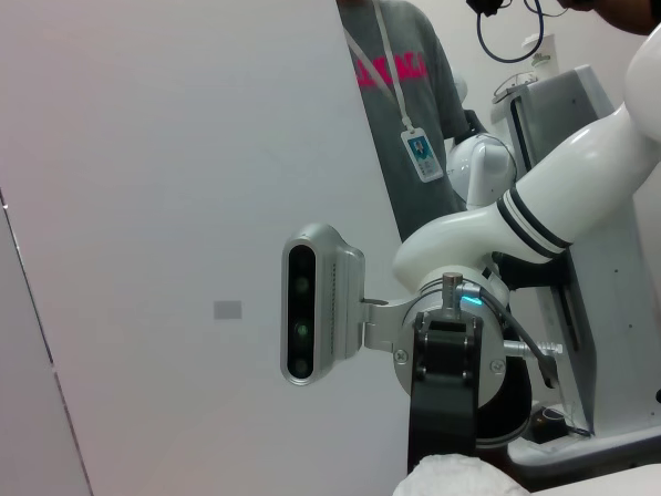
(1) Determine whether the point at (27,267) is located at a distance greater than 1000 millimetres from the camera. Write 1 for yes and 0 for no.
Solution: 0
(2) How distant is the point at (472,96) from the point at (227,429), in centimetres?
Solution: Best guess: 180 centimetres.
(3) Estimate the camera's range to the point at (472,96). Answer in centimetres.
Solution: It's roughly 229 centimetres from the lens.
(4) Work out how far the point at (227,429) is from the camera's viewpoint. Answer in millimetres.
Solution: Maybe 733 millimetres.
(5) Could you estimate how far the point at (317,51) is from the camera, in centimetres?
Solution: The depth is 72 centimetres.
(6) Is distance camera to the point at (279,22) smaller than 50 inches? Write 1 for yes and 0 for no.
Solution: 1
